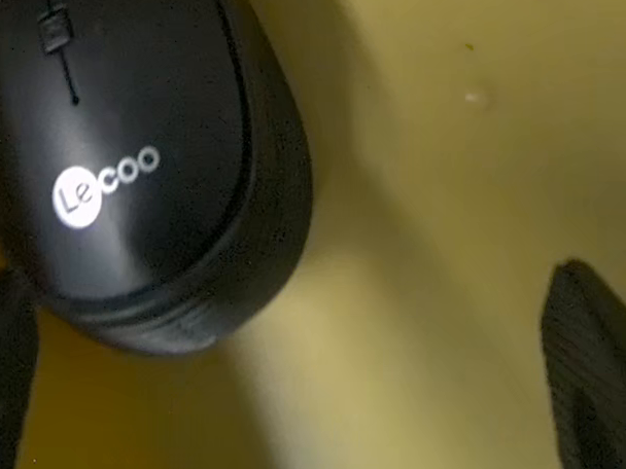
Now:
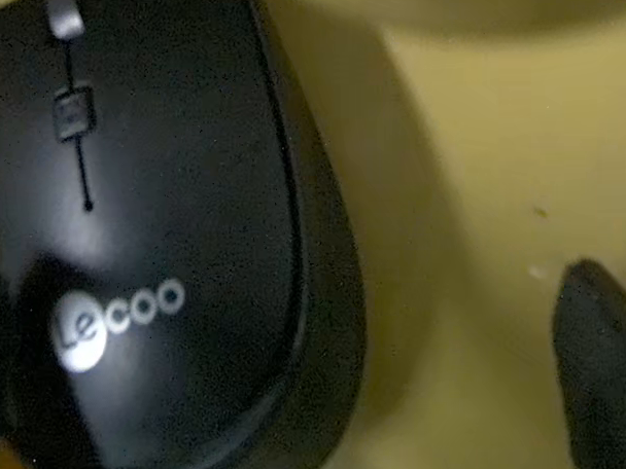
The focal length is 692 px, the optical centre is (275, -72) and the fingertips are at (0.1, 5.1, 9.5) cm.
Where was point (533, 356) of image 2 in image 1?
[472, 157]
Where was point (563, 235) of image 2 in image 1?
[492, 61]
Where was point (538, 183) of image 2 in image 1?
[465, 27]
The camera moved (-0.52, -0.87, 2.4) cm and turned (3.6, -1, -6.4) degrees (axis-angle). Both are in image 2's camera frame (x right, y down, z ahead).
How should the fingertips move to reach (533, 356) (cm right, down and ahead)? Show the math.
Match in image 1: (472, 157)
Lens distortion: small
Without the rotation = (472, 157) rotated by (-3.6, 1, 6.4) degrees = (460, 230)
Shift in y = 230 - 356 = -126 px
Pixels from centre = 230 - (-72) = 302 px
Depth = (focal length × move down - pixels from centre × move ahead) / shift = (692 × (-0.87) - 302 × 2.4) / (-126) = (-602.04 - 724.8) / (-126) = -1326.84 / (-126) = 10.5 cm
Right of the camera ≈ 4.0 cm
Down from the camera ≈ 6.0 cm
Offset = (right, down, depth) - fingertips = (4.0, 6.0, 10.5) - (0.1, 5.1, 9.5) = (3.9, 0.9, 1.0) cm
Between the fingers? maybe
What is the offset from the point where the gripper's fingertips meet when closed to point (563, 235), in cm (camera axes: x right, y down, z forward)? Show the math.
Match in image 1: (492, 61)
Lens distortion: small, but non-square pixels can throw off triangulation
Depth ≈ 11.0 cm
Right of the camera ≈ 4.6 cm
Down from the camera ≈ 4.6 cm
Offset = (right, down, depth) - fingertips = (4.6, 4.6, 11.0) - (0.1, 5.1, 9.5) = (4.5, -0.5, 1.5) cm
Between the fingers? no
